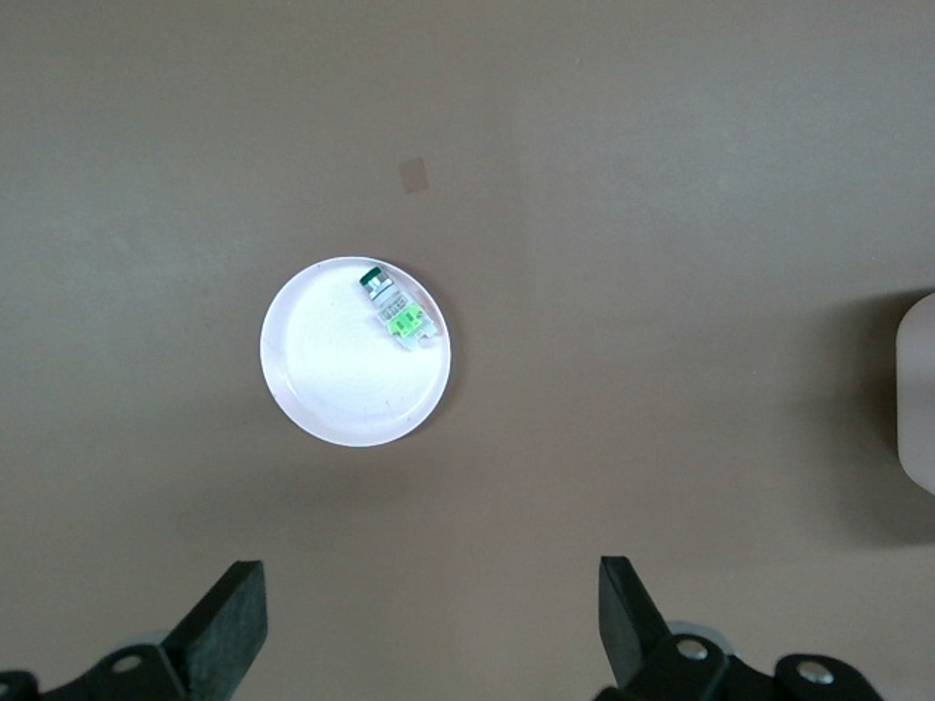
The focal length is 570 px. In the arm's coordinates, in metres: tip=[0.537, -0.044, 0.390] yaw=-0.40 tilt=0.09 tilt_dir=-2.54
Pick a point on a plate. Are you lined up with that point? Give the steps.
Plate: pixel (342, 378)
Spot straight below the gripper: (481, 354)
Offset right in the image ≈ -0.138 m
Offset up in the image ≈ -0.023 m
Image right, in the arm's axes = (cos(yaw), sin(yaw)) = (cos(-0.40), sin(-0.40)) = (0.921, -0.389)
Image up, in the arm's axes = (-sin(yaw), cos(yaw)) = (0.389, 0.921)
Move = offset right · image right + offset up · image up = -0.138 · (0.921, -0.389) + (-0.023) · (0.389, 0.921) = (-0.136, 0.032) m
New position = tip + move = (0.537, -0.044) + (-0.136, 0.032) = (0.401, -0.012) m
Distance to move = √((-0.136)² + 0.032²) = 0.140 m
Lined up (within 0.02 m)? 0.140 ≥ 0.02, so no
